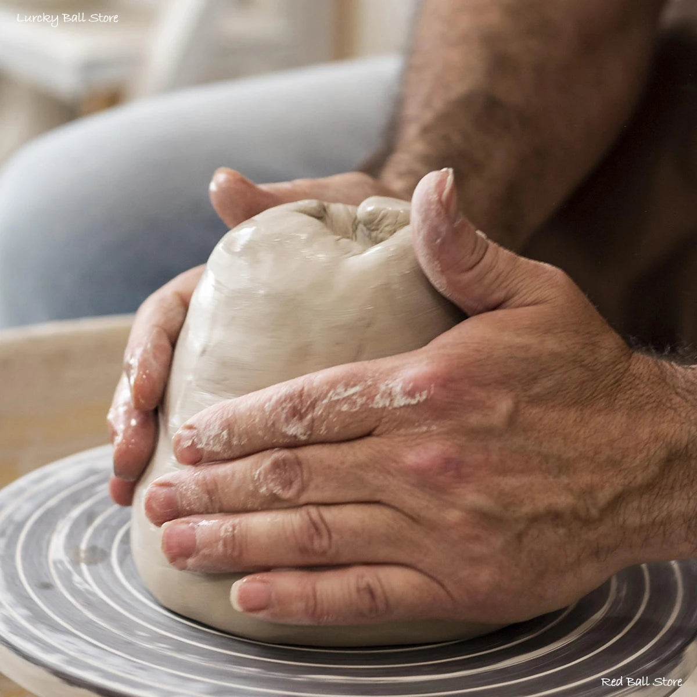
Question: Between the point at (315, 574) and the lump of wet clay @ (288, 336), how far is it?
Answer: approximately 88mm

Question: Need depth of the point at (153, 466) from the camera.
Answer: approximately 552mm

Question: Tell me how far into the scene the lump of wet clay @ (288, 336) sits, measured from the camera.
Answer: approximately 520mm

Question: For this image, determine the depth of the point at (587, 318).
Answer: approximately 524mm

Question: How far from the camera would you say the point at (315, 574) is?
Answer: approximately 499mm

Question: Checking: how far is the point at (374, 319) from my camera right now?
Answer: approximately 520mm

